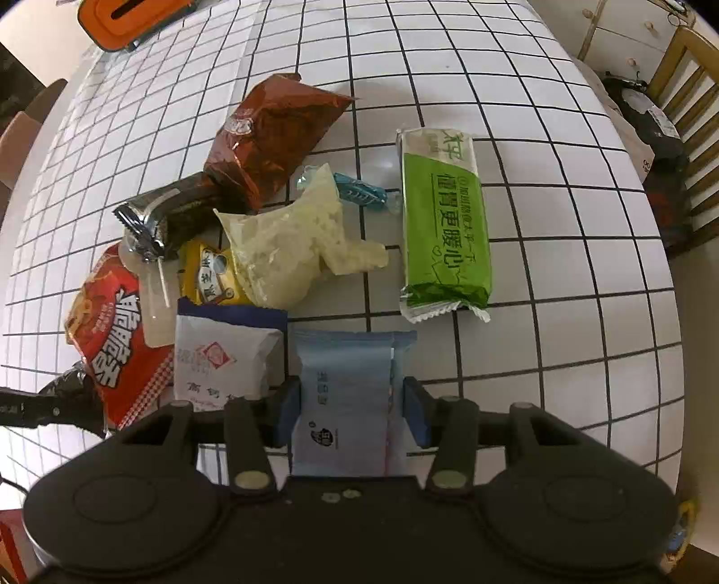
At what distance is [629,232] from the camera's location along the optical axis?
0.166 metres

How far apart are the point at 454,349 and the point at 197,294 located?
14.6 centimetres

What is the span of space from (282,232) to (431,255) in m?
0.072

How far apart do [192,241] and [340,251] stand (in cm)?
10.1

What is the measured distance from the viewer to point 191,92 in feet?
0.834

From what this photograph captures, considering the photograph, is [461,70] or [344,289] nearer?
[344,289]

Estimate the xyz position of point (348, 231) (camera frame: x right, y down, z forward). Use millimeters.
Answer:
(-3, -43, 194)

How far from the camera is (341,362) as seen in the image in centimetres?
13.3

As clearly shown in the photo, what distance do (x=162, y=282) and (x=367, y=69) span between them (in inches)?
8.84

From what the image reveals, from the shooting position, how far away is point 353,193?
183mm

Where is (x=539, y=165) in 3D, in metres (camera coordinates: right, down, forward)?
(0.126, -0.095, 0.186)

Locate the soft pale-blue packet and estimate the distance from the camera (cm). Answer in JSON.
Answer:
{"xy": [346, 395], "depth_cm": 13.2}

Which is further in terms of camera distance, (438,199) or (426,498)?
(438,199)

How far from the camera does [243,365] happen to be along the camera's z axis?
0.154 meters

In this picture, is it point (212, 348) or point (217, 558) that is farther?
point (212, 348)

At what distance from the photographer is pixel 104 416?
0.552 ft

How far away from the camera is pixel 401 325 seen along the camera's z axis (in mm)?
177

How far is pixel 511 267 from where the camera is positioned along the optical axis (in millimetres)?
175
